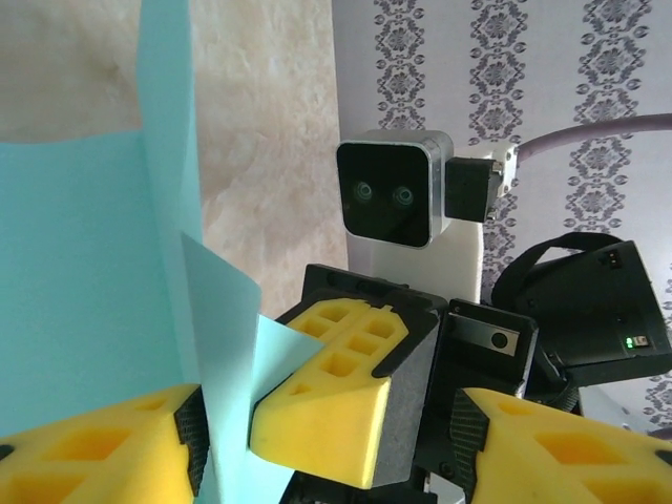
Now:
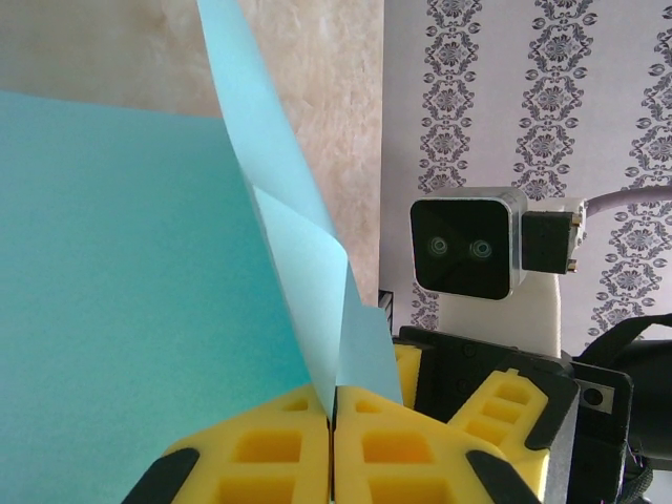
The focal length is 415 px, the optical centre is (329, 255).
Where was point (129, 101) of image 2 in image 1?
[86, 141]
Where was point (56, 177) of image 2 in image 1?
[19, 209]
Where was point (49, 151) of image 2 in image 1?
[12, 187]
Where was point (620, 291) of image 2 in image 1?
hidden
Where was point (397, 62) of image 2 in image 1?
[352, 93]
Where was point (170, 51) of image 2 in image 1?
[123, 96]
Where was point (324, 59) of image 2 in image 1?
[276, 94]
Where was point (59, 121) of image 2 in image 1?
[21, 160]
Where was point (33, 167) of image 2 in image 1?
out of view
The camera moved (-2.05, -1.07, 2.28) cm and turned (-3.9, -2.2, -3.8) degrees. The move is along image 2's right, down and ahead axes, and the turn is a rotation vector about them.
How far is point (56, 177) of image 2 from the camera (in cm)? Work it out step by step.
Same point in image 1: (19, 209)
Lens distortion: small
Corrected for the turn = (19, 209) rotated by (3.9, 2.2, 3.8) degrees = (44, 162)
Shift in y = 162 - 177 = -15 px
Pixels from centre = 162 - 255 = -93 px
Depth = (focal length * move down - pixels from centre * move ahead) / shift = (415 * (-1.07) - (-93) * 2.28) / (-15) = (-444.05 - (-212.04)) / (-15) = -232.01 / (-15) = 15.5 cm
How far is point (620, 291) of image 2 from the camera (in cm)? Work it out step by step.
Same point in image 1: hidden, so can't triangulate
Depth by eye: about 57.6 cm
